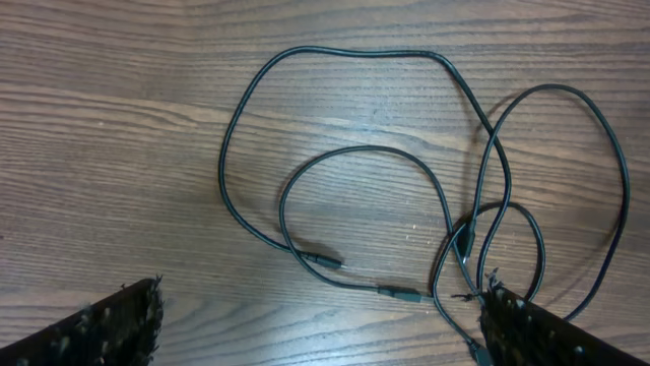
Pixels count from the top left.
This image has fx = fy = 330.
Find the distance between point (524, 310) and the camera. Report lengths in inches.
3.0 inches
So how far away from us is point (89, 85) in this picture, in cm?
26.0 centimeters
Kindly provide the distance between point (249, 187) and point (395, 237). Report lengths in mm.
134 millimeters
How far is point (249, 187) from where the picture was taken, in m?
0.277 meters
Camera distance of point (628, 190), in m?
0.306 meters
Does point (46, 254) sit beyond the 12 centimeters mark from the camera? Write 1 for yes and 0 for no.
1
